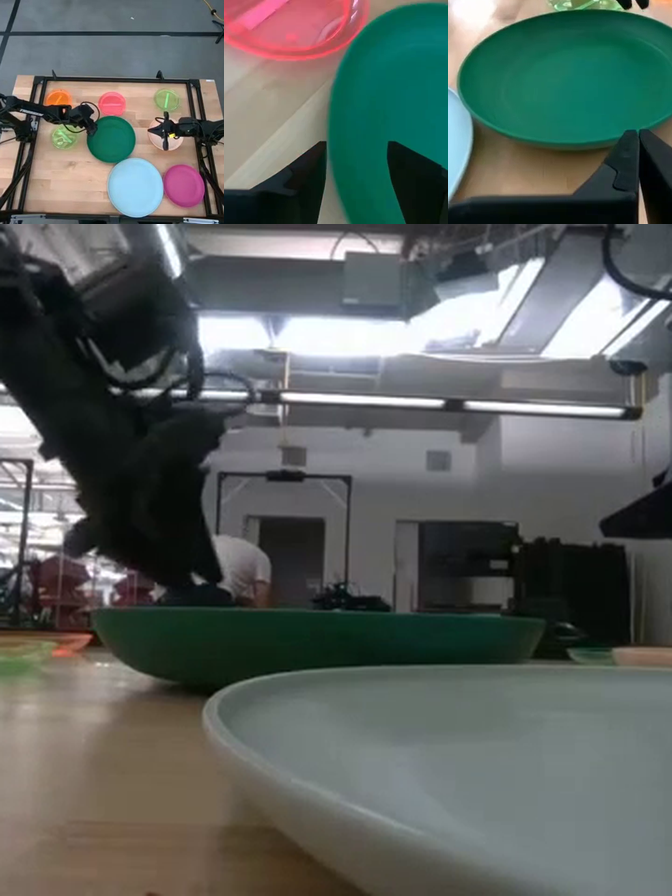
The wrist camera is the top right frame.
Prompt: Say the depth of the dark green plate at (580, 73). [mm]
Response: That's 303 millimeters.

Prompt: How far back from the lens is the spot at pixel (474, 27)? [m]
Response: About 0.448 meters.

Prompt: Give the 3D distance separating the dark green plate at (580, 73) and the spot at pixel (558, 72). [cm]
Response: It's about 2.6 centimeters.

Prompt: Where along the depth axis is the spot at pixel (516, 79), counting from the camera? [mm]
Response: Around 302 millimeters.

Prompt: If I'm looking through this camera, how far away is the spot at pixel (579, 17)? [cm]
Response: The camera is 35.5 centimeters from the spot at pixel (579, 17).

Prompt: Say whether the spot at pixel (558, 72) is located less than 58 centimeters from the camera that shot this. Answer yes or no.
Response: Yes.

